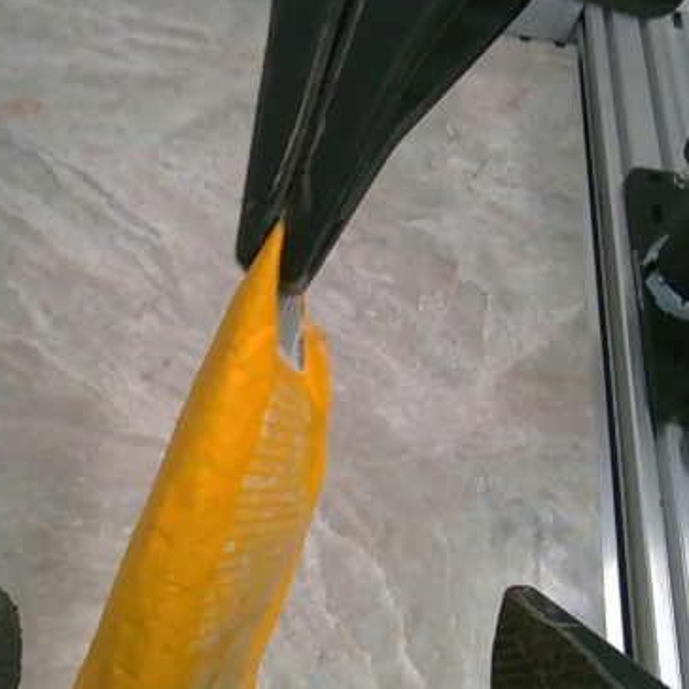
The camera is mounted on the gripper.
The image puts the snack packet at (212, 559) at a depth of 4 inches.
